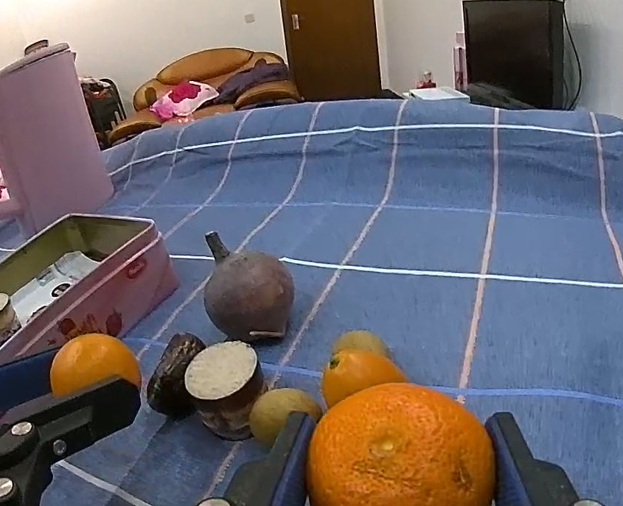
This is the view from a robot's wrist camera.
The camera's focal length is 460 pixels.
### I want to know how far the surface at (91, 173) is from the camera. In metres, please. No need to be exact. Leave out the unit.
0.51

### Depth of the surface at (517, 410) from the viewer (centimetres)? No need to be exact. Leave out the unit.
16

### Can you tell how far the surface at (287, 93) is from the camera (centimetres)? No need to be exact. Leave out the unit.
327

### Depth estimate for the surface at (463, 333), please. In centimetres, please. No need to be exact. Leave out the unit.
21

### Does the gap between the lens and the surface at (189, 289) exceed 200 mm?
yes

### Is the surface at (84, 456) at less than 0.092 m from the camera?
no

